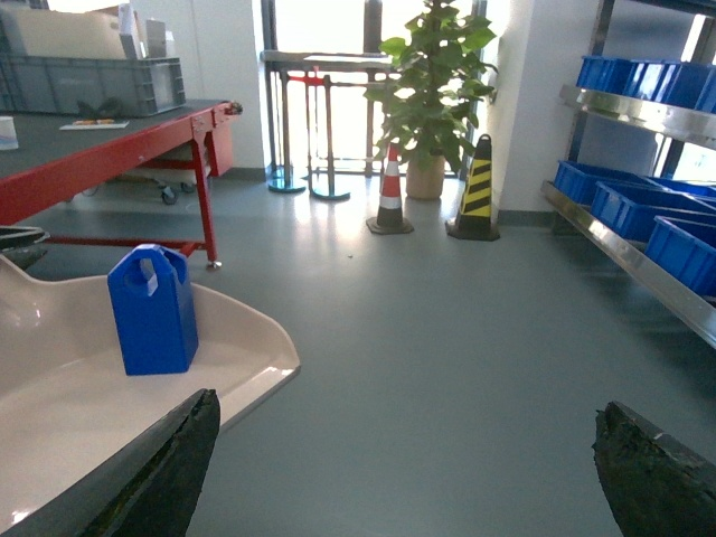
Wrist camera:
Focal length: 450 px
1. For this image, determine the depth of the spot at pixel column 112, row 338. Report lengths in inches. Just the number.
13.6
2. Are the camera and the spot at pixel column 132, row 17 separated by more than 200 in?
No.
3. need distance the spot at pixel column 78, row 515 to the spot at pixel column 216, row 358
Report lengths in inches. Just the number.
11.4
